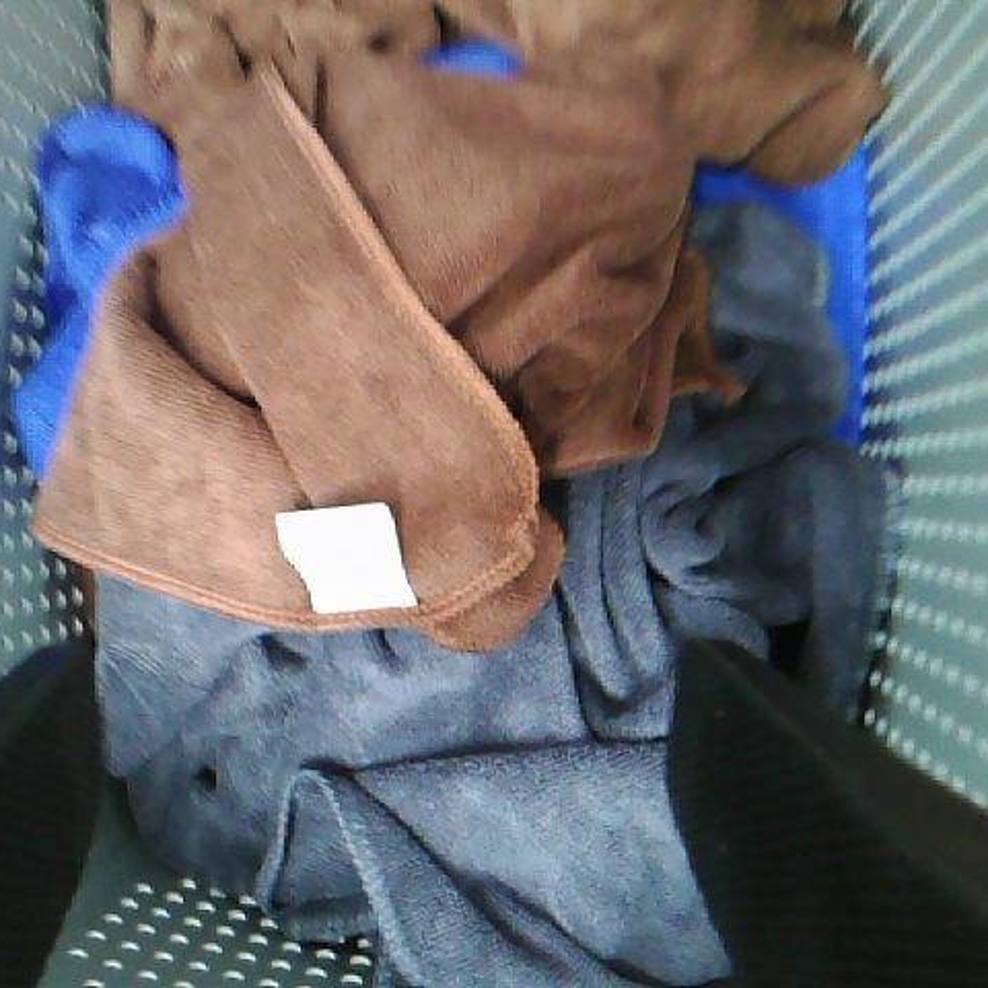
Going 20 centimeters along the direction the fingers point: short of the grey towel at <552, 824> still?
No

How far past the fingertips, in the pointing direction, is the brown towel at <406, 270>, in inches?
5.4 inches

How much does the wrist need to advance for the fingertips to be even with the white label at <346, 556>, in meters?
0.119 meters

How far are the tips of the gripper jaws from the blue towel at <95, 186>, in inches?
9.6 inches

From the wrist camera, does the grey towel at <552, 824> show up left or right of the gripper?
Right

